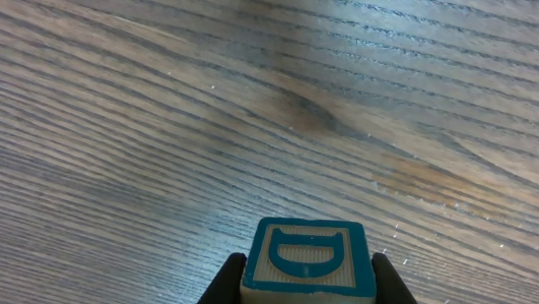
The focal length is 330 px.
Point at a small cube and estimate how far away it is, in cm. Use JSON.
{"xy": [308, 282], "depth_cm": 7.5}
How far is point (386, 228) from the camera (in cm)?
16.3
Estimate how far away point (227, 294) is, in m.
0.070
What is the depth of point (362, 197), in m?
0.157
